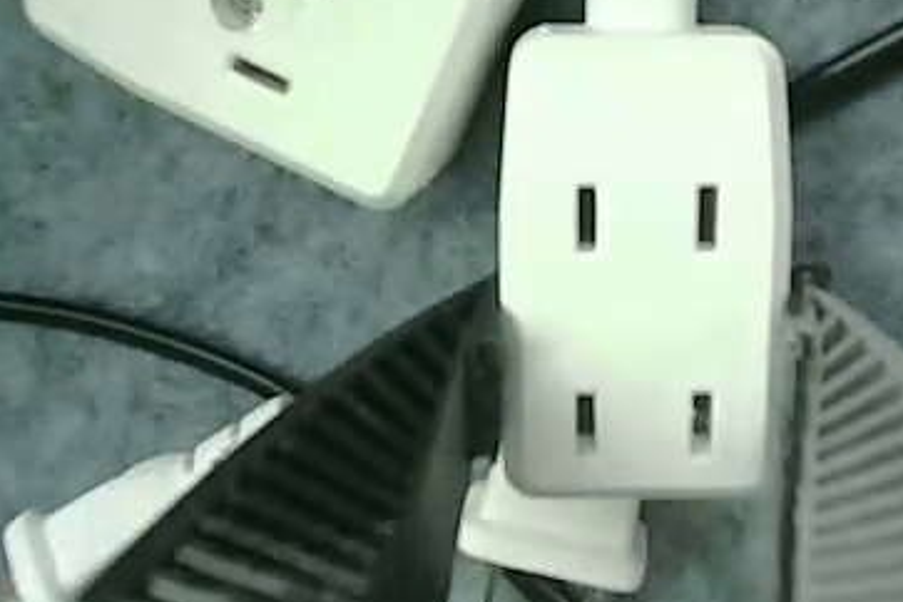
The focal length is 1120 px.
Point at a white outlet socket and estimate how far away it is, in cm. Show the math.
Location: (640, 167)
Edge pixels: (498, 228), (789, 228)
Size in the image = 789 - 498 = 291 px
Physical size ≈ 2.8 cm
Depth = focal length * physical size / size in the image = 1120 * 2.8 / 291 = 10.8 cm
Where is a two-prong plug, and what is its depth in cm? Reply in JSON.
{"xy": [551, 536], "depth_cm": 12.4}
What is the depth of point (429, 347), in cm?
11.3
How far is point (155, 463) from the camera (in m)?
0.140
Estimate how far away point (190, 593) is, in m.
0.082
